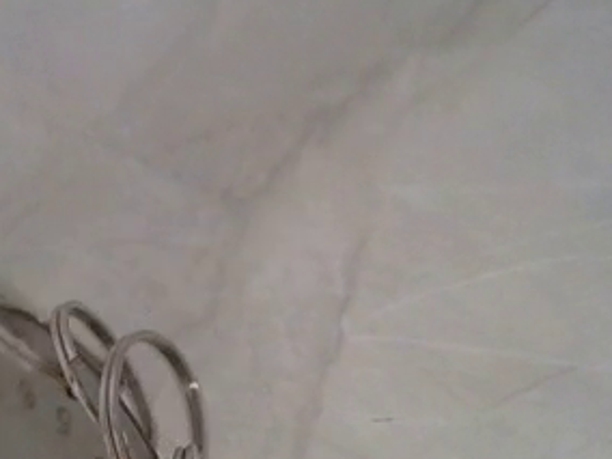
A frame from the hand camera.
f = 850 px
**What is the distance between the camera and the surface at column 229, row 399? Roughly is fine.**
About 206 mm

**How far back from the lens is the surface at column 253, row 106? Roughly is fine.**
About 217 mm

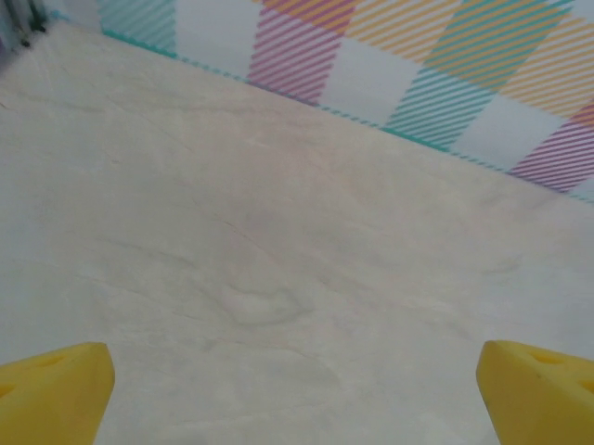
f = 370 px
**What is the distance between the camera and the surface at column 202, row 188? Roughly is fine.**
About 324 mm

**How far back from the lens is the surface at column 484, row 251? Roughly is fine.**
About 371 mm

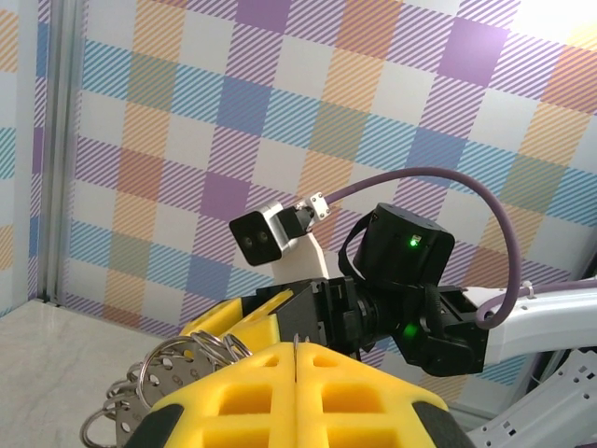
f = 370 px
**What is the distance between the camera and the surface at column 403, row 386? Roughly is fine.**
About 69 mm

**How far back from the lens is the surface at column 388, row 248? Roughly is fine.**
About 302 mm

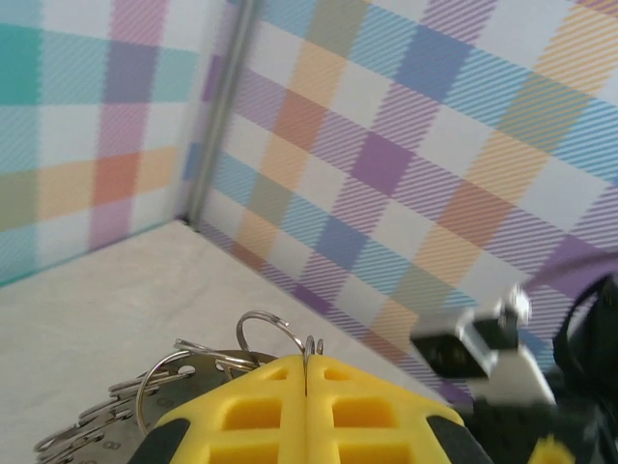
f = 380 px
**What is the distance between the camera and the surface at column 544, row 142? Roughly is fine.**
About 553 mm

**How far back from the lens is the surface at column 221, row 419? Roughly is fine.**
About 66 mm

